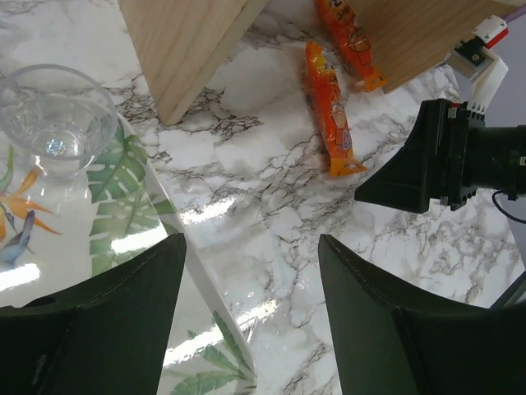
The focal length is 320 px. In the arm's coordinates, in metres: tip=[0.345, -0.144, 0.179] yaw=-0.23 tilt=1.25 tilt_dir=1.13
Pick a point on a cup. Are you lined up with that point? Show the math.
Cup: pixel (57, 114)
Going straight down, the gripper lands at: (160, 271)
Gap right in the picture ≈ -0.098 m
Gap up in the picture ≈ 0.115 m
Picture right, in the arm's axes = (cos(yaw), sin(yaw)) = (cos(-0.23), sin(-0.23)) = (0.974, -0.228)
Picture up, in the arm's axes = (-sin(yaw), cos(yaw)) = (0.228, 0.974)
Move = gap right · picture right + gap up · picture up = -0.098 · (0.974, -0.228) + 0.115 · (0.228, 0.974) = (-0.069, 0.134) m
Goal = tip + move = (0.345, -0.144) + (-0.069, 0.134) = (0.276, -0.010) m
Distance to move = √((-0.069)² + 0.134²) = 0.151 m
Lined up (within 0.02 m)? 0.151 ≥ 0.02, so no
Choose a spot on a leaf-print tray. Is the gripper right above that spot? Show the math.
Leaf-print tray: pixel (99, 220)
Going straight down, the gripper lands at: (160, 271)
Gap right in the picture ≈ -0.055 m
Gap up in the picture ≈ 0.037 m
Picture right, in the arm's axes = (cos(yaw), sin(yaw)) = (cos(-0.23), sin(-0.23)) = (0.974, -0.228)
Picture up, in the arm's axes = (-sin(yaw), cos(yaw)) = (0.228, 0.974)
Move = gap right · picture right + gap up · picture up = -0.055 · (0.974, -0.228) + 0.037 · (0.228, 0.974) = (-0.045, 0.049) m
Goal = tip + move = (0.345, -0.144) + (-0.045, 0.049) = (0.300, -0.095) m
Distance to move = √((-0.045)² + 0.049²) = 0.067 m
Lined up (within 0.02 m)? 0.067 ≥ 0.02, so no
